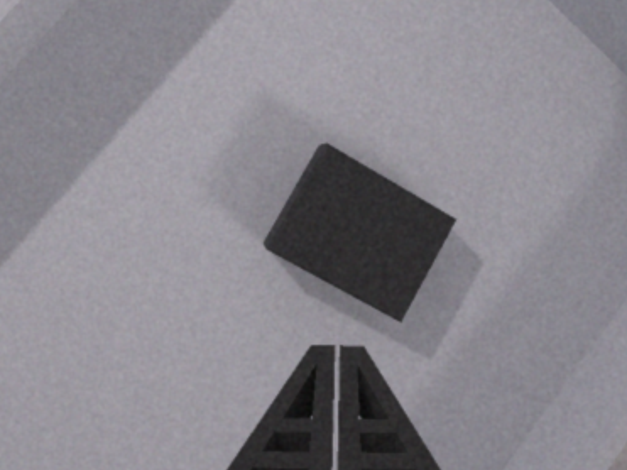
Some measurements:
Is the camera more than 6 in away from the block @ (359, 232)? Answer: yes
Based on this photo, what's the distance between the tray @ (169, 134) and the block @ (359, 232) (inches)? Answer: 2.9 in
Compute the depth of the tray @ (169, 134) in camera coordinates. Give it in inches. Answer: 9.2 in
